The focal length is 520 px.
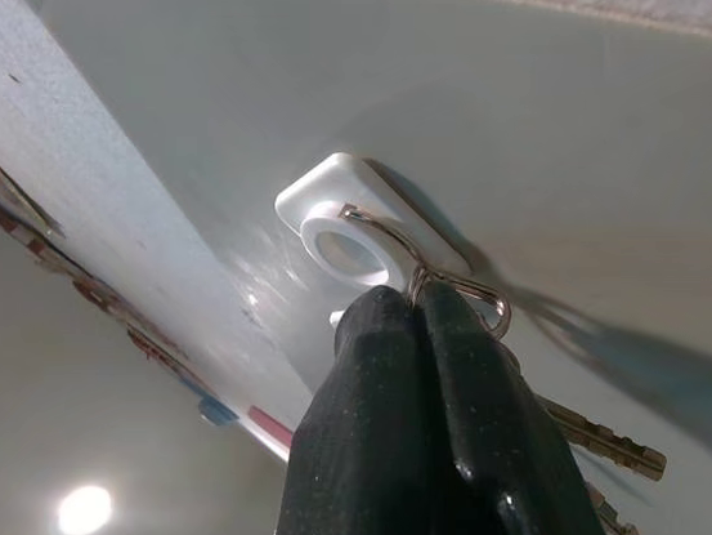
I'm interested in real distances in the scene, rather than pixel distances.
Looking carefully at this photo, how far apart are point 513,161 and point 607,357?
0.055 meters

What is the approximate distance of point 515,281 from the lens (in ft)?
0.362

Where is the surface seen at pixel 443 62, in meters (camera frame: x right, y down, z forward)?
(0.013, -0.030, 0.077)

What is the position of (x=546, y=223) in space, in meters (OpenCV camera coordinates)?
(0.033, -0.008, 0.089)

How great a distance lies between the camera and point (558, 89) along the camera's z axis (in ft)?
0.227

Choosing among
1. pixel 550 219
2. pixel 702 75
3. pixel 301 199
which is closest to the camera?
pixel 702 75

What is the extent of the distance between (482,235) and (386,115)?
31mm

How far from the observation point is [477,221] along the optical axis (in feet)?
0.336

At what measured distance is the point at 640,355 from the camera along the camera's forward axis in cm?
10.4

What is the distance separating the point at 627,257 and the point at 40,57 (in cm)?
21.6

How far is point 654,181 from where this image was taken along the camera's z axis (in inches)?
2.77

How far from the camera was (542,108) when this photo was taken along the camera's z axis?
73 mm

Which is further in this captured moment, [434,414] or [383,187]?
[383,187]

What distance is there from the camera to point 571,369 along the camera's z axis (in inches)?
4.89

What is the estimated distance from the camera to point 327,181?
114 mm

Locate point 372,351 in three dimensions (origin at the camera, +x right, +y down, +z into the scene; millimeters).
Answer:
(2, 11, 68)

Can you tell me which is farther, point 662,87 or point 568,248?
point 568,248

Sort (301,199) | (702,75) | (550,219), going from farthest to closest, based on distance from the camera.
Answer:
(301,199)
(550,219)
(702,75)

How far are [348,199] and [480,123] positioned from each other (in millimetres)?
41

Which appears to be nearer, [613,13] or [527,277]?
[613,13]

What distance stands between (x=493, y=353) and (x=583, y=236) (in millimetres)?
31

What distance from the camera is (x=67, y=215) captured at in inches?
19.92
